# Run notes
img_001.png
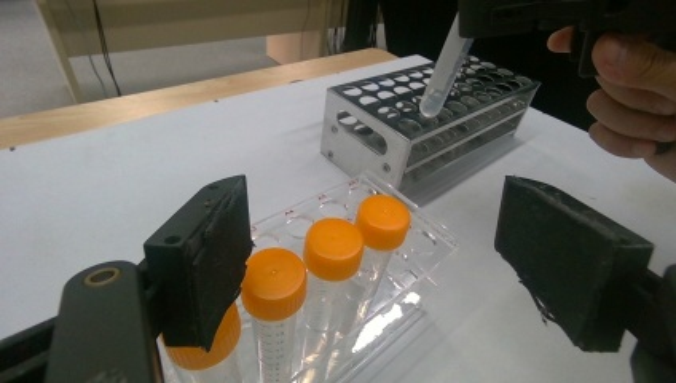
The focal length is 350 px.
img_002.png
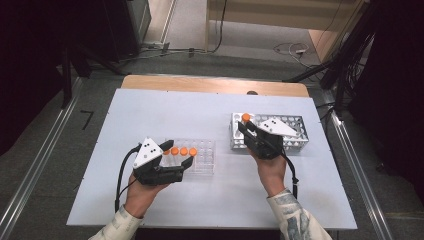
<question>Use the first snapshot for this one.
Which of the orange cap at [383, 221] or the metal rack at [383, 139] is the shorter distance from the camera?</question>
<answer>the orange cap</answer>
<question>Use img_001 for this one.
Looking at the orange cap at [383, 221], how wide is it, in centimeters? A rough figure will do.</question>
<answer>2 cm</answer>
